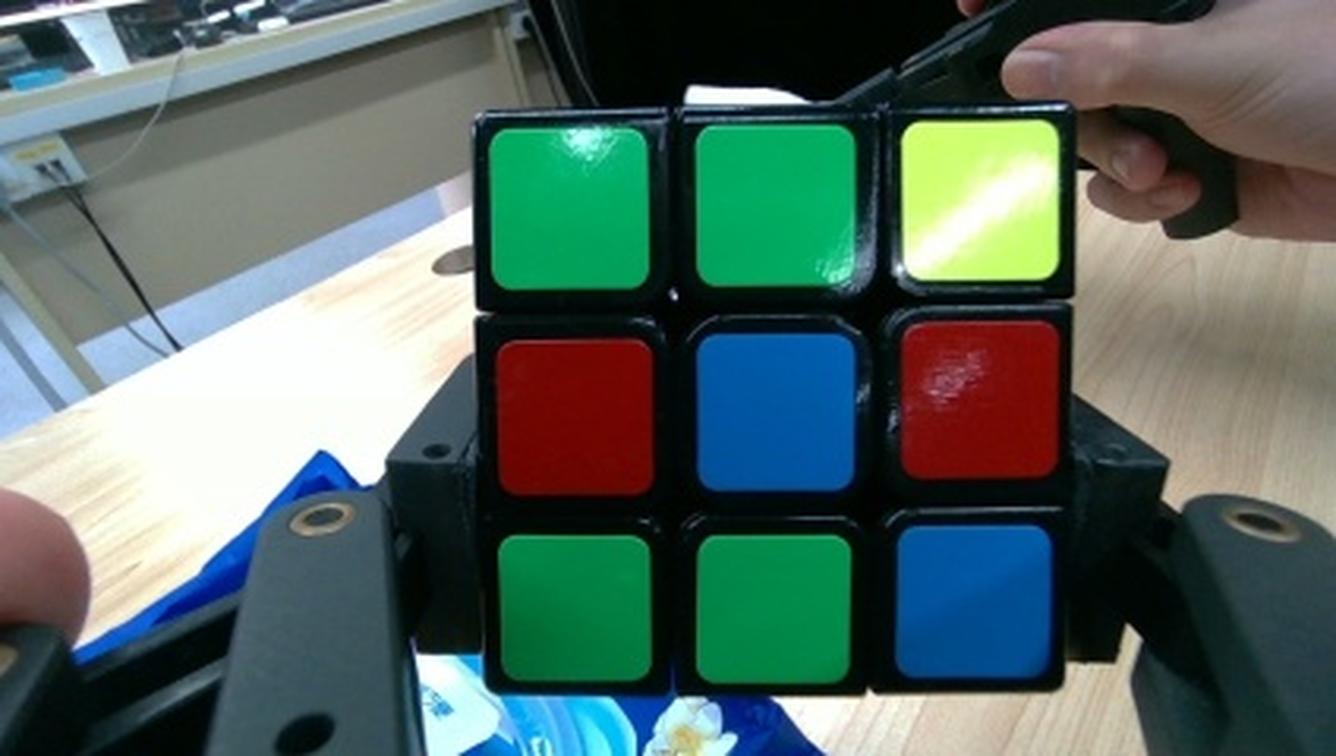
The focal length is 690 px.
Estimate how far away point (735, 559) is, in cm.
7.2
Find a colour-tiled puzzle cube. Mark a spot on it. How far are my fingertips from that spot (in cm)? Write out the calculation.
Where the fingertips would meet: at (727, 389), depth ~ 11.2 cm
Colour-tiled puzzle cube: at (776, 275), depth ~ 7.0 cm
Ahead = object depth - fingertip depth = 7.0 - 11.2 = -4.2 cm
Right of the fingertips ~ 0.1 cm
Down from the fingertips ~ -1.2 cm
Straight-line distance = sqrt(ahead**2 + right**2 + down**2) = sqrt((-4.2)**2 + 0.1**2 + (-1.2)**2) = 4.4 cm
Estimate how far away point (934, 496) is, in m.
0.071
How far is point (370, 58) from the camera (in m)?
1.566
